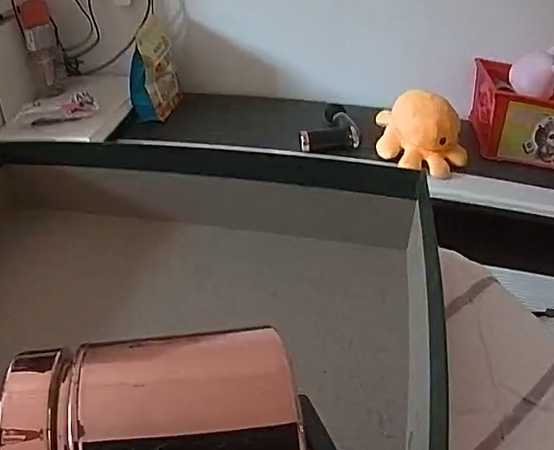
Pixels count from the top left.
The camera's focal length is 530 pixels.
range to the surface at column 321, row 80:
130.7 centimeters
the surface at column 38, row 36 camera distance:
117.0 centimeters
camera-to-surface at column 462, row 209 distance:
100.3 centimeters
